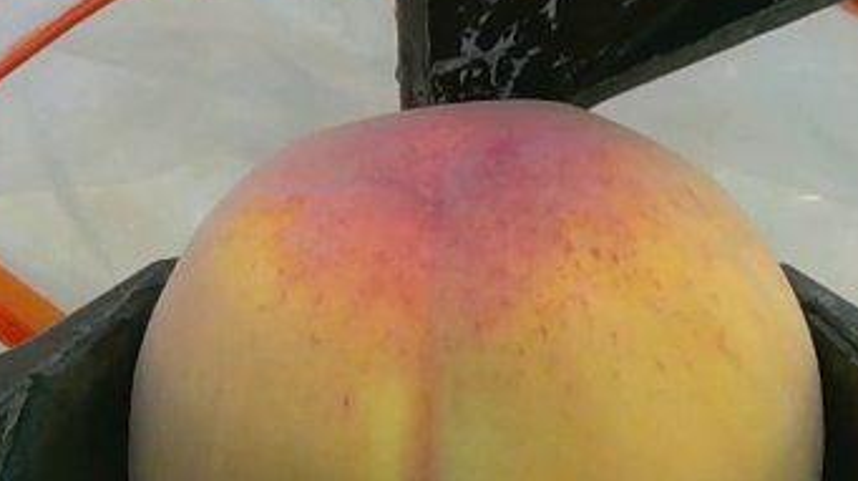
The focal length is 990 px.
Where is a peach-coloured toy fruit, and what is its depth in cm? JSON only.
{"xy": [476, 429], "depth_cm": 8.5}
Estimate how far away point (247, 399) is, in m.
0.090
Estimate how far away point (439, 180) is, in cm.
10.1
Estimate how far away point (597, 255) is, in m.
0.093
